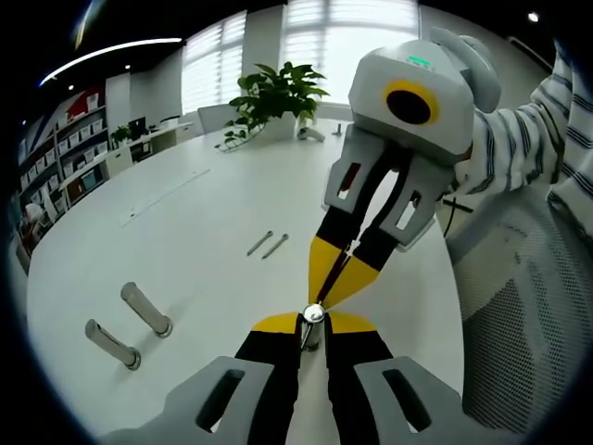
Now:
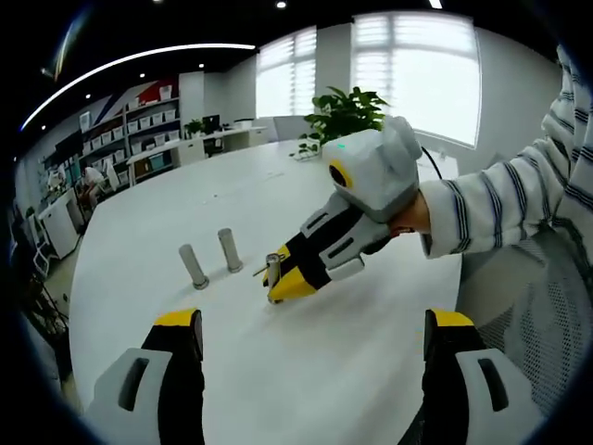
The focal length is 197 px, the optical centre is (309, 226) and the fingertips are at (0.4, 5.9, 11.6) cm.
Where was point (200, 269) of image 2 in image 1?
[120, 345]
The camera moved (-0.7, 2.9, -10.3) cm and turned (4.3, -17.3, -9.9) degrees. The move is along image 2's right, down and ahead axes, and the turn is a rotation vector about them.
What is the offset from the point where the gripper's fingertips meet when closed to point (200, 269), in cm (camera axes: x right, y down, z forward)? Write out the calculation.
Same point in image 1: (120, 345)
Lens distortion: too large to triangulate
Depth by eye ≈ 23.1 cm
Right of the camera ≈ -14.7 cm
Down from the camera ≈ 5.7 cm
Offset = (right, down, depth) − fingertips = (-14.7, 5.7, 23.1) − (0.4, 5.9, 11.6) = (-15.1, -0.2, 11.5) cm
Is that point where the fingertips would close? no
